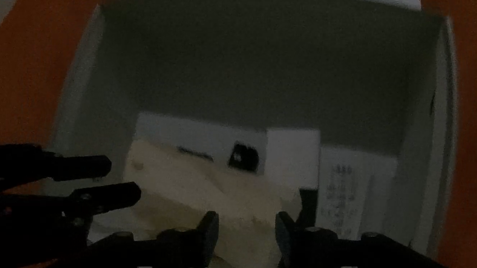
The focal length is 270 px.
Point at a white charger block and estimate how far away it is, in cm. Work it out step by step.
Position in the image: (292, 151)
Endpoints: (265, 156), (319, 160)
Size in pixels = √((319 - 265)² + (160 - 156)²) = 54 px
Real size ≈ 6.1 cm
Distance from the camera = focal length · real size / size in pixels = 270 · 6.1 / 54 = 30.5 cm
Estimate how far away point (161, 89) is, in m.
0.363
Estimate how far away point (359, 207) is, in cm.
27.5
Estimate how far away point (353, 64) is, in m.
0.284
